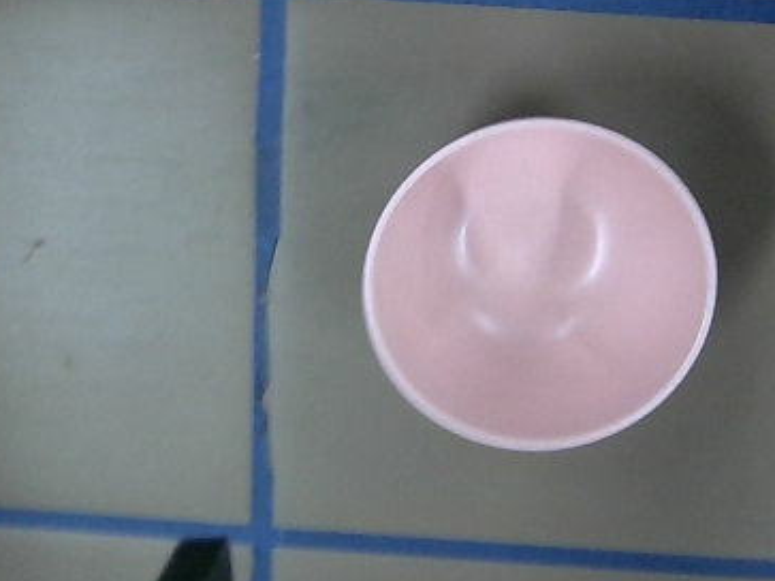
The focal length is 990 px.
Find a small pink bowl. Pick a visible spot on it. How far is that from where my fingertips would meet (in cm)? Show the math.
Where the fingertips would meet: pixel (528, 552), depth ≈ 16.0 cm
Small pink bowl: pixel (543, 257), depth ≈ 39.0 cm
Ahead = object depth − fingertip depth = 39.0 − 16.0 = 23.0 cm
Right of the fingertips ≈ 2.3 cm
Down from the fingertips ≈ -3.3 cm
Straight-line distance = √(ahead² + right² + down²) = √(23.0² + 2.3² + (-3.3)²) = 23.3 cm
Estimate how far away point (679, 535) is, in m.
0.430
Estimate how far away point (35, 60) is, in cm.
37.4
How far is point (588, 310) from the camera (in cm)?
38.8
